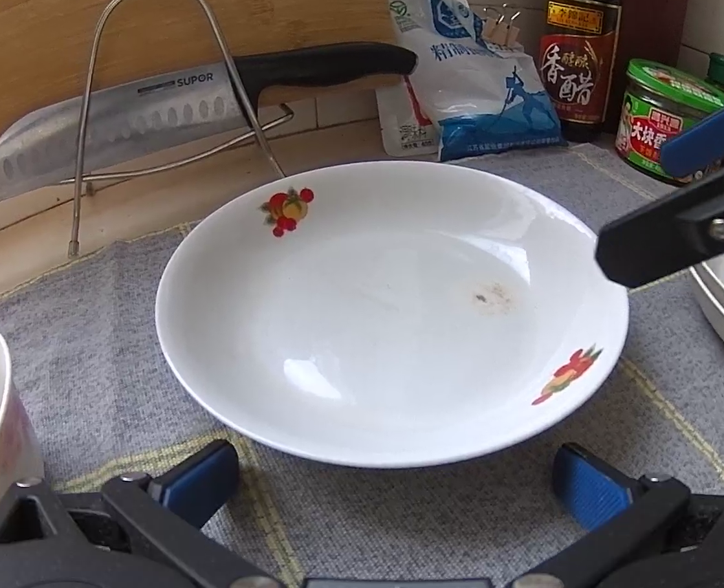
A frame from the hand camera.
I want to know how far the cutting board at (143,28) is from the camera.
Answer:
about 24.3 centimeters
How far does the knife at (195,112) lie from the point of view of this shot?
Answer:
about 27.1 centimeters
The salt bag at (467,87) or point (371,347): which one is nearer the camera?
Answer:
point (371,347)
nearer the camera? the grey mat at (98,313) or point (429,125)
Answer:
the grey mat at (98,313)
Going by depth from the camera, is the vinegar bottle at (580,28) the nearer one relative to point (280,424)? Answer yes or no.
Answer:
no
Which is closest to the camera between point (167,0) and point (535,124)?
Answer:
point (167,0)
